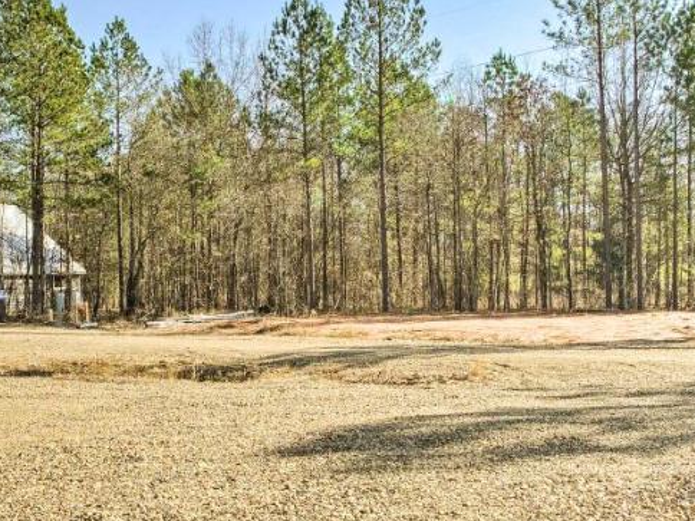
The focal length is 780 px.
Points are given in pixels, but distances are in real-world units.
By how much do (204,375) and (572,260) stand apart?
27664 millimetres

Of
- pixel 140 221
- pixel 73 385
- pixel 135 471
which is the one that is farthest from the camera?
pixel 140 221

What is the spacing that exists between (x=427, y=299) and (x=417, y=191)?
19.2ft

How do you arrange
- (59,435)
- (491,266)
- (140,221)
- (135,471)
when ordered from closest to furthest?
(135,471) → (59,435) → (140,221) → (491,266)

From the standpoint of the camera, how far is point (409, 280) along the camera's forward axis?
130ft

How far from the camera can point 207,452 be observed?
583 cm

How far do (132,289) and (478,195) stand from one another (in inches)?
582

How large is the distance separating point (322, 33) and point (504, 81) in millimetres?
8784

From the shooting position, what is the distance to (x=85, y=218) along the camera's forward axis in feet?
103

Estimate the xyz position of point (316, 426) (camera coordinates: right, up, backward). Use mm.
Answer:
(-324, -1451, -6953)

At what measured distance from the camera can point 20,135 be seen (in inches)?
969

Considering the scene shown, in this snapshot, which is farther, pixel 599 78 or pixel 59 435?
pixel 599 78

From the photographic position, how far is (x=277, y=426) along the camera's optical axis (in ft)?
22.7

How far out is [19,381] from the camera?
31.4 feet

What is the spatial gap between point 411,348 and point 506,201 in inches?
818

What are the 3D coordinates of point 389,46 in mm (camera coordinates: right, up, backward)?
(1163, 7079, -26570)

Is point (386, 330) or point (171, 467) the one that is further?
point (386, 330)

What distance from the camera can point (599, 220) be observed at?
36280 mm

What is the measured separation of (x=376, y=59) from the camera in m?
26.6

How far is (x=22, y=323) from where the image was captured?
78.5ft

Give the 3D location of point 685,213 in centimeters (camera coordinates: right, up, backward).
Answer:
(1449, 218, -3914)

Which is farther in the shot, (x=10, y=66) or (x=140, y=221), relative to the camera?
(x=140, y=221)

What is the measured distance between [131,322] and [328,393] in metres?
16.6
